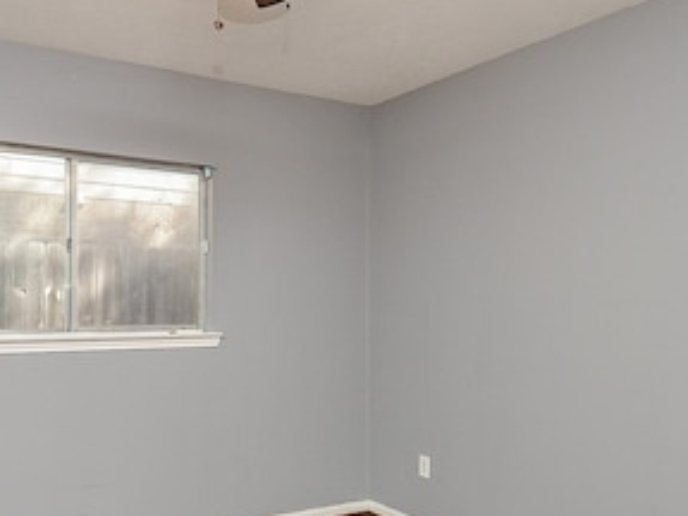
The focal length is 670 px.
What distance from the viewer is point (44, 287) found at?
301 cm

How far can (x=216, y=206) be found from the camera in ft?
11.8

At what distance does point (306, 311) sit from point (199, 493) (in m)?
1.19

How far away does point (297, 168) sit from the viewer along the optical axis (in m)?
3.93

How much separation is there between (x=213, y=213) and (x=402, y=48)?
1220 millimetres

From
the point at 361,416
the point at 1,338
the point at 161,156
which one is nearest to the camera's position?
the point at 1,338

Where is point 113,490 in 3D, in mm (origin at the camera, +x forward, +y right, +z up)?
(3080, -1136, -1149)

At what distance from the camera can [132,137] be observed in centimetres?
330

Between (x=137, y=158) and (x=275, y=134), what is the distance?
33.6 inches

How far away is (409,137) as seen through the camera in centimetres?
406

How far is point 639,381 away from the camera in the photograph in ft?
9.81

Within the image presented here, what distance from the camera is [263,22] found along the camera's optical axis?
9.86ft

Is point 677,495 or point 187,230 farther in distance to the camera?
point 187,230

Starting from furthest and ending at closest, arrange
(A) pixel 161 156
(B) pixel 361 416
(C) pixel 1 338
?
(B) pixel 361 416
(A) pixel 161 156
(C) pixel 1 338

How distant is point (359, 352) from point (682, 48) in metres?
2.14

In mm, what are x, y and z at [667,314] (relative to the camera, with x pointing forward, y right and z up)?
(2924, 1218, -238)

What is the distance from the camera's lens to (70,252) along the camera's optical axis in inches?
122

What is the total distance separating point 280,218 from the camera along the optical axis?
12.6 ft

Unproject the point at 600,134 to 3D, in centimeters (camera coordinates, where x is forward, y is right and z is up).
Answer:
(319, 104, 50)

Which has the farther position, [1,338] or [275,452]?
[275,452]

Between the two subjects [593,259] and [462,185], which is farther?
[462,185]

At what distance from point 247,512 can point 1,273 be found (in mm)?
1826

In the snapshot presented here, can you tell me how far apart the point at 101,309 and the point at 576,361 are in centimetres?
222
